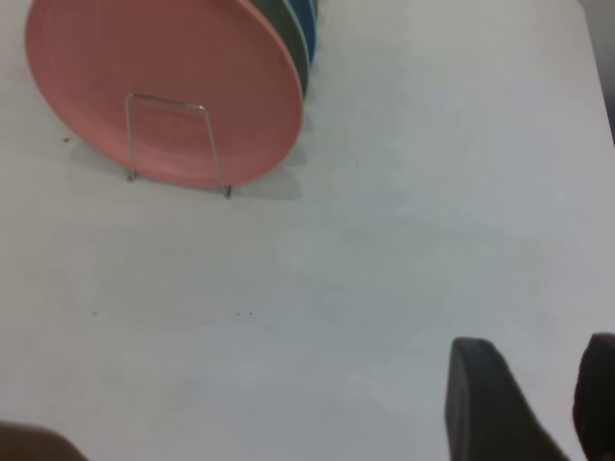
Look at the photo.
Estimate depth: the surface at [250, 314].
44.7 cm.

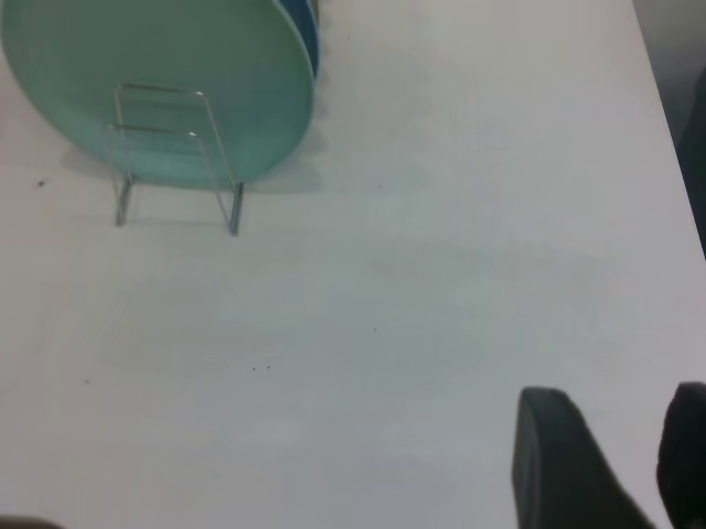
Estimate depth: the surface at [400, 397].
44.0 cm.

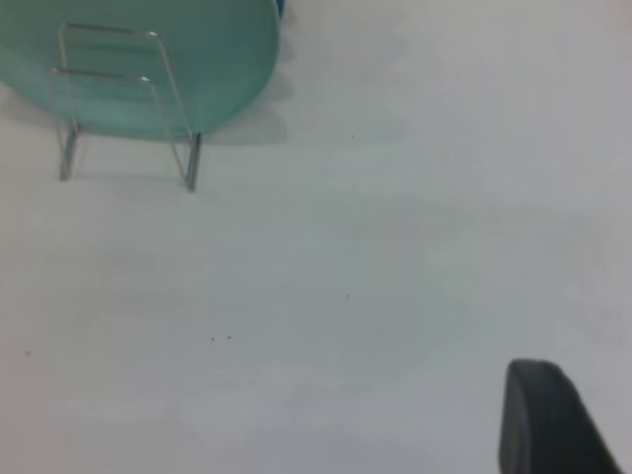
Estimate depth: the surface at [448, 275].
47.7 cm.

